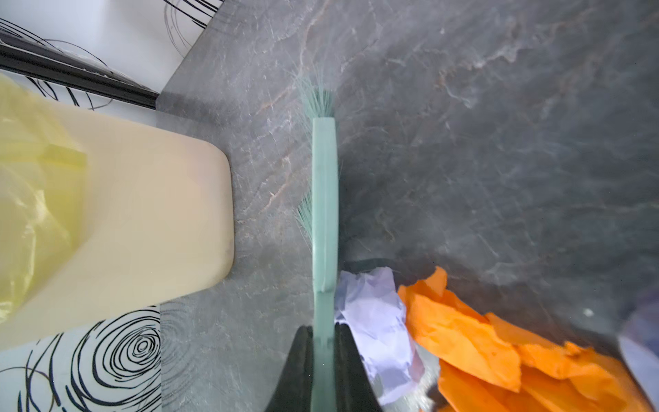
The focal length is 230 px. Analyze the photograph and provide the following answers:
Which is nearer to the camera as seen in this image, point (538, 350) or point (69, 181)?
point (538, 350)

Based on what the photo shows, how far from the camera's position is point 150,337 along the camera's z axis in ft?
1.758

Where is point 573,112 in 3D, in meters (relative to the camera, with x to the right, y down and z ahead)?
(0.112, -0.039, 0.103)

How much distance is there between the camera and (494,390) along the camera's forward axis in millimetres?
106

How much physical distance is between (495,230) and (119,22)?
609 millimetres

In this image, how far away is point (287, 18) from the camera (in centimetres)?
23.2

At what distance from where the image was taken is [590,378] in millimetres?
91

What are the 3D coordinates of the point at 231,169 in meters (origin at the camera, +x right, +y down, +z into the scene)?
(-0.119, -0.044, 0.301)

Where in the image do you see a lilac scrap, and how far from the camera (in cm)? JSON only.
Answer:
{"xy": [378, 328], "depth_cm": 12.1}

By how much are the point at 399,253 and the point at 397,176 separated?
4.8 cm

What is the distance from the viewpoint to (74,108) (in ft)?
0.661

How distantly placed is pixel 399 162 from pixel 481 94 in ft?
0.178

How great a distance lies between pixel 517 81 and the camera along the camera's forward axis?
0.115 metres

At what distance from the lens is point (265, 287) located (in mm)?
250

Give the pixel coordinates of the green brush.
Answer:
(323, 199)

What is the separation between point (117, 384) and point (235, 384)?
407mm

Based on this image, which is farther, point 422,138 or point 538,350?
point 422,138

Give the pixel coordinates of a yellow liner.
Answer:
(41, 199)

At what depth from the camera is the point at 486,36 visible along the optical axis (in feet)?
0.406

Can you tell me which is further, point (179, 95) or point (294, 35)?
point (179, 95)
